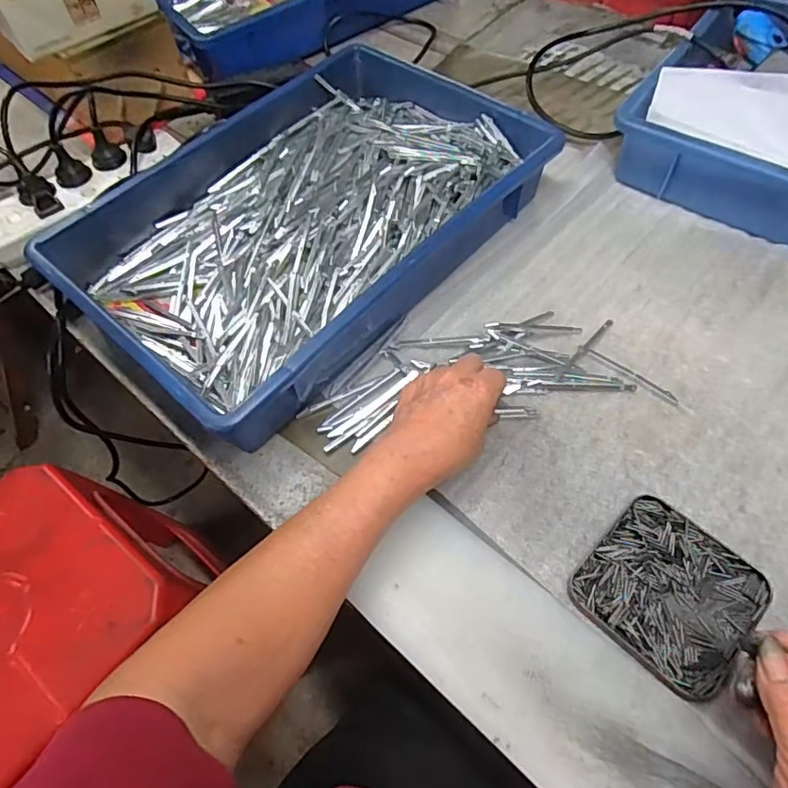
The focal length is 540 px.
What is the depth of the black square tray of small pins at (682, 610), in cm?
36.3
